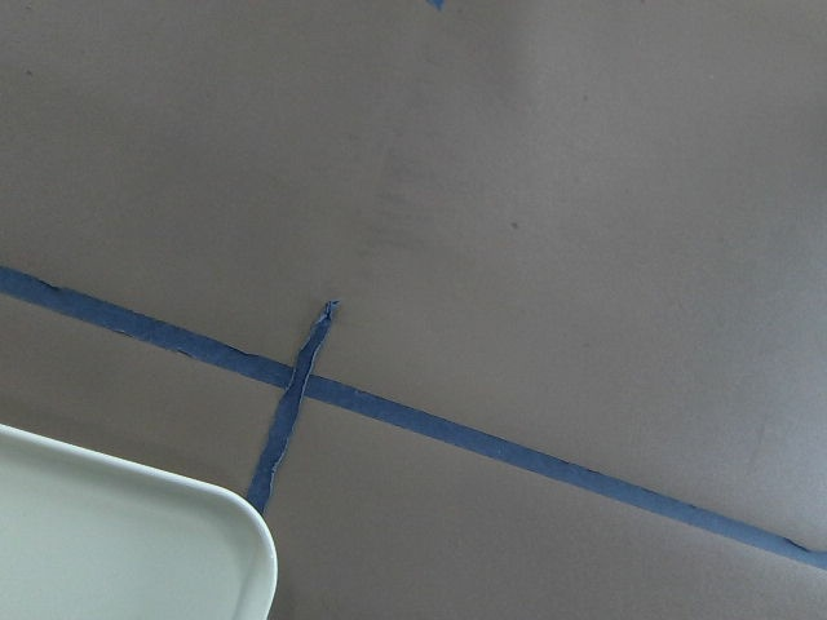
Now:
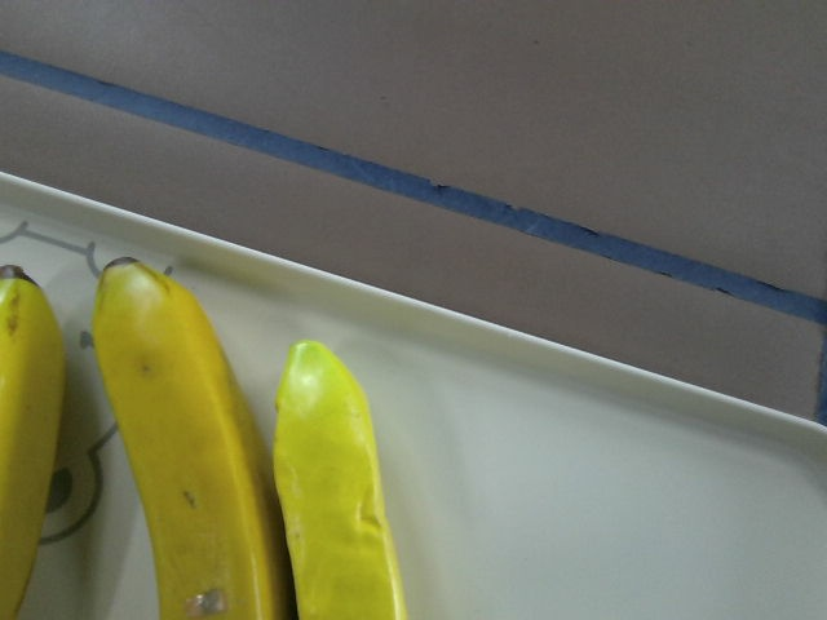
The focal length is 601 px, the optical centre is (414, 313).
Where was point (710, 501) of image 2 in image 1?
[117, 558]
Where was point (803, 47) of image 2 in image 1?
[328, 114]
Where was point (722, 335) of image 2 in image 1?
[174, 396]
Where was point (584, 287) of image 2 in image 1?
[29, 345]
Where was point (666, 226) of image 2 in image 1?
[137, 285]
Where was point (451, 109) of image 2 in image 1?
out of view
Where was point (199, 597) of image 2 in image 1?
out of view
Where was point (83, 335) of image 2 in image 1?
out of view
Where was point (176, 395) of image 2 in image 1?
out of view
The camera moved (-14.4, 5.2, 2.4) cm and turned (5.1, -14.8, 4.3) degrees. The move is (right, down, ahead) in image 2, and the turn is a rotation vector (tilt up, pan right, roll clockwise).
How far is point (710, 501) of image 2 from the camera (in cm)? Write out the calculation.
In image 1: (117, 558)
Lens distortion: small
With the camera's turn undone = (117, 558) rotated by (-5.1, 14.8, -4.3) degrees = (303, 614)
Parallax in x = 303 - 710 = -407 px
Pixels from centre = 303 - 414 = -111 px
Depth = (focal length * move right - pixels from centre * move ahead) / parallax = (601 * (-14.4) - (-111) * 2.4) / (-407) = (-8654.4 - (-266.4)) / (-407) = -8388 / (-407) = 20.6 cm
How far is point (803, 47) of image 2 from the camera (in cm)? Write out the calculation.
In image 1: (328, 114)
Lens distortion: small
With the camera's turn undone = (328, 114) rotated by (-5.1, 14.8, -4.3) degrees = (472, 174)
Parallax in x = 472 - 803 = -331 px
Pixels from centre = 472 - 414 = 58 px
Depth = (focal length * move right - pixels from centre * move ahead) / parallax = (601 * (-14.4) - 58 * 2.4) / (-331) = (-8654.4 - 139.2) / (-331) = -8793.6 / (-331) = 26.6 cm
